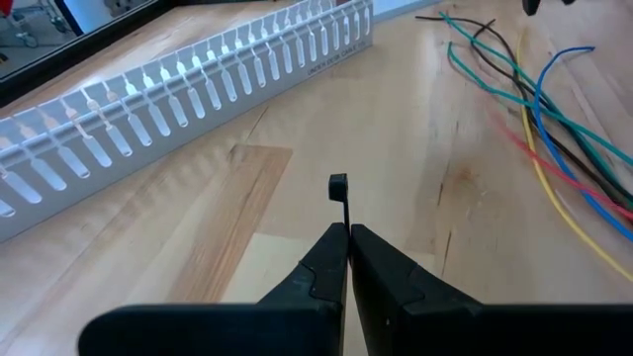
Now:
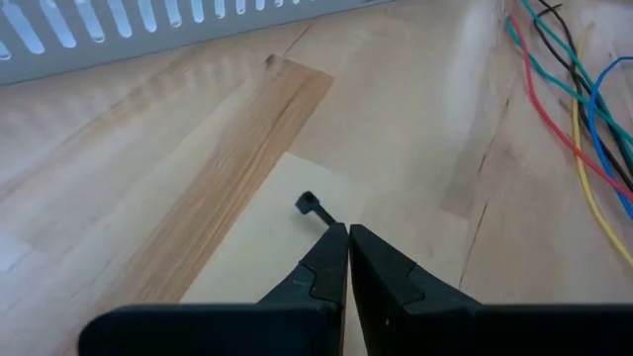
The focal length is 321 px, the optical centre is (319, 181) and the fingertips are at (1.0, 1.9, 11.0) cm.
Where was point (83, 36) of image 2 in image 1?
[71, 177]
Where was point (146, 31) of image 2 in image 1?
[123, 156]
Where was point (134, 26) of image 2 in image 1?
[112, 156]
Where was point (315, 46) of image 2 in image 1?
[271, 127]
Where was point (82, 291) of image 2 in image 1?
out of view
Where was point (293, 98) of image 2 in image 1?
[257, 179]
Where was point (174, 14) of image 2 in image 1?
[144, 136]
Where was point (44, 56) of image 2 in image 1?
[42, 203]
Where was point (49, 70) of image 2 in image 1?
[47, 214]
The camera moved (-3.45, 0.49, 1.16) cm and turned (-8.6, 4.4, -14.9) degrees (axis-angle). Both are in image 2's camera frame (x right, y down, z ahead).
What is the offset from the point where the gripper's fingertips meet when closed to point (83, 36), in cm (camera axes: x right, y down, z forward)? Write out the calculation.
Match in image 1: (71, 177)
Lens distortion: small
Corrected for the turn = (71, 177) rotated by (8.6, -4.4, 14.9) degrees = (38, 53)
Parallax in x = 38 - 83 = -45 px
Pixels from centre = 38 - 319 = -281 px
Depth = (focal length × move right - pixels from centre × move ahead) / parallax = (321 × (-3.45) - (-281) × 1.16) / (-45) = (-1107.45 - (-325.96)) / (-45) = -781.49 / (-45) = 17.4 cm
Right of the camera ≈ -13.0 cm
Down from the camera ≈ -8.0 cm
From the fingertips = (right, down, depth) - fingertips = (-13.0, -8.0, 17.4) - (1.0, 1.9, 11.0) = (-14.0, -9.9, 6.4) cm
Between the fingers? no
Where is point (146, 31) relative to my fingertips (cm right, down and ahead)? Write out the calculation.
Match in image 1: (123, 156)
Lens distortion: small
Corrected for the turn = (123, 156) rotated by (8.6, -4.4, 14.9) degrees = (101, 46)
Parallax in x = 101 - 146 = -45 px
Pixels from centre = 101 - 319 = -218 px
Depth = (focal length × move right - pixels from centre × move ahead) / parallax = (321 × (-3.45) - (-218) × 1.16) / (-45) = (-1107.45 - (-252.88)) / (-45) = -854.57 / (-45) = 19.0 cm
Right of the camera = (x - centre x) × depth / focal length = (146 - 319) × 19.0 / 321 = -10.2 cm
Down from the camera = (y - centre y) × depth / focal length = (31 - 181) × 19.0 / 321 = -8.9 cm
From the fingertips = (right, down, depth) - fingertips = (-10.2, -8.9, 19.0) - (1.0, 1.9, 11.0) = (-11.2, -10.8, 8.0) cm
Between the fingers? no
